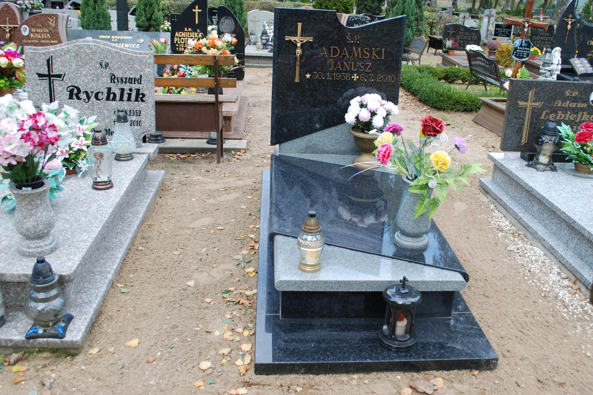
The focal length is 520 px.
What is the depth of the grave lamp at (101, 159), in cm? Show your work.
Edges: (99, 129), (100, 190)
Real size ≈ 36.5 cm
Size in pixels = √((100 − 99)² + (190 − 129)²) = 61 px
Distance from the camera = focal length × real size ÷ size in pixels = 520 × 36.5 ÷ 61 = 311.1 cm
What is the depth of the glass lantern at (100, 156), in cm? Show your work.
Edges: (99, 129), (100, 190)
Real size ≈ 36.4 cm
Size in pixels = √((100 − 99)² + (190 − 129)²) = 61 px
Distance from the camera = focal length × real size ÷ size in pixels = 520 × 36.4 ÷ 61 = 310.3 cm
